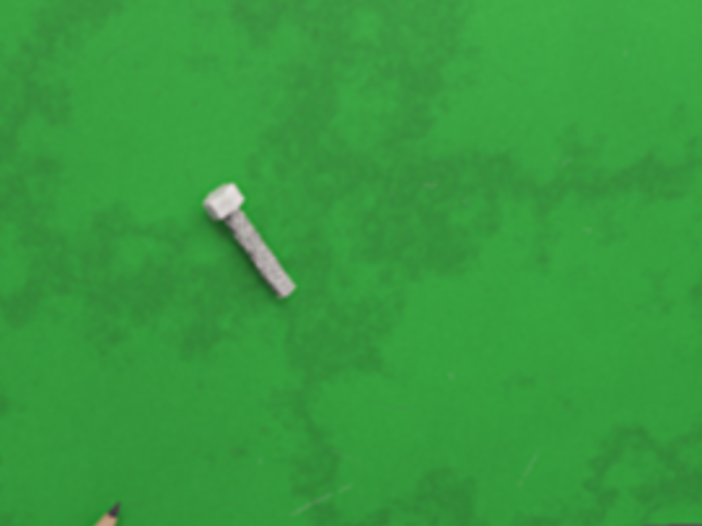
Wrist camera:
[INFO] depth at the bolt near 247,237: 23.5 centimeters.
[INFO] real distance pixel 66,16 to the bolt near 247,237: 6.8 centimeters.
[INFO] pixel 66,16 depth: 21.4 centimeters.
[INFO] pixel 524,211 range from camera: 25.3 centimeters.
